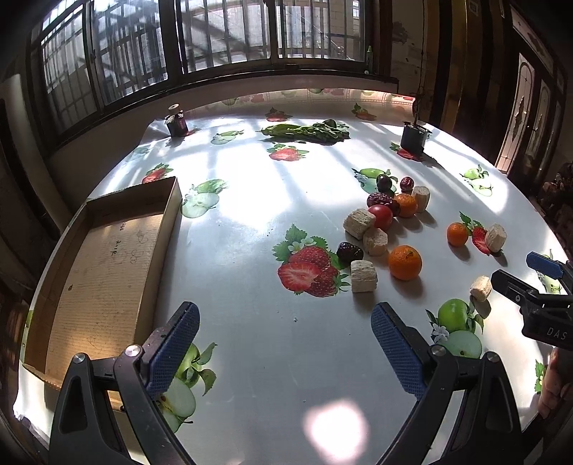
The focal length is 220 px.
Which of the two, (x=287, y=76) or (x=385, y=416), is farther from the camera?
(x=287, y=76)

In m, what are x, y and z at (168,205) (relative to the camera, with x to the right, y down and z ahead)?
(-0.143, -0.044, 0.241)

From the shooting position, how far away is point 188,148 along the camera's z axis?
1.496 feet

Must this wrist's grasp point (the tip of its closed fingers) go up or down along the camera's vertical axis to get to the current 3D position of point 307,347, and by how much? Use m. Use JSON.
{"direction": "down", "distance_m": 0.051}

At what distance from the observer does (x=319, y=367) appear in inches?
5.88

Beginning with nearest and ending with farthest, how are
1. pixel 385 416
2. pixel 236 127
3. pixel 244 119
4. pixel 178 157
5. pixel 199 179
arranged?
pixel 385 416, pixel 199 179, pixel 178 157, pixel 236 127, pixel 244 119

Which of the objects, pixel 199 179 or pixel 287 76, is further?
pixel 287 76

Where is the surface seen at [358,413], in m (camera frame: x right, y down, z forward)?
(0.054, 0.129, 0.120)

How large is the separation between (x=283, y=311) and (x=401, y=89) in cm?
157.1

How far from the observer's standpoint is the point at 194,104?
1026 millimetres

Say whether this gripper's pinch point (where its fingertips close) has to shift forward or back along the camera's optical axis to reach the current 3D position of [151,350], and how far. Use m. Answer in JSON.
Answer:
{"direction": "back", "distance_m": 0.065}

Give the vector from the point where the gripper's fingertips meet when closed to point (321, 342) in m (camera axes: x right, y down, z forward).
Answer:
(0.029, 0.047, 0.033)

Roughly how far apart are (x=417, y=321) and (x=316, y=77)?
51.67 inches

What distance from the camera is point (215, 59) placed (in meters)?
0.958

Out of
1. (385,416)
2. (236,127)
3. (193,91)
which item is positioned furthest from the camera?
(193,91)

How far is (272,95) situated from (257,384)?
69.3cm

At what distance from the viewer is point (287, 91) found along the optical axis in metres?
0.554

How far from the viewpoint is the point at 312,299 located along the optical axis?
19.2 centimetres

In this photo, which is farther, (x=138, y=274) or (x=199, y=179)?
(x=199, y=179)

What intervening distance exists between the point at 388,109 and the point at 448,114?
82.9cm

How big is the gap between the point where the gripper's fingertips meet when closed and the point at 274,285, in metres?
0.074

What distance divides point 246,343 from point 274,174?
256 mm

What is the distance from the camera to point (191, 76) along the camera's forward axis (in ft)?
3.235

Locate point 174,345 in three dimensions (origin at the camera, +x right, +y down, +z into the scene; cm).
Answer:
(-4.7, 4.5, 7.8)

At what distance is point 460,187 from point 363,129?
0.288 m

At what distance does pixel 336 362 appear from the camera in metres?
0.151

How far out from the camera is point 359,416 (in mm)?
118
